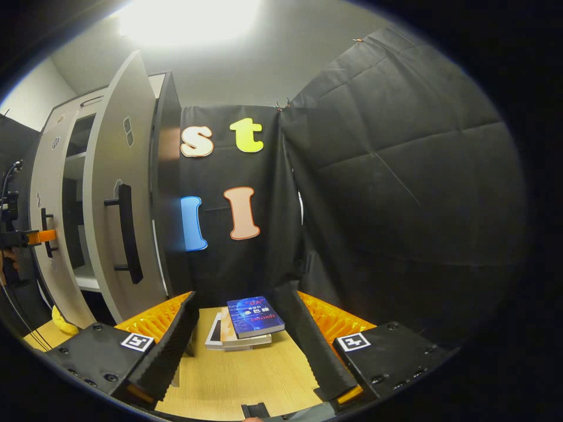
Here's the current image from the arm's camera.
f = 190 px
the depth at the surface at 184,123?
88 cm.
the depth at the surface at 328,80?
67 cm.
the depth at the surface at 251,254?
99 cm.
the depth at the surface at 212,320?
65 cm.
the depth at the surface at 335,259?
82 cm.
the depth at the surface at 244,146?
102 cm.
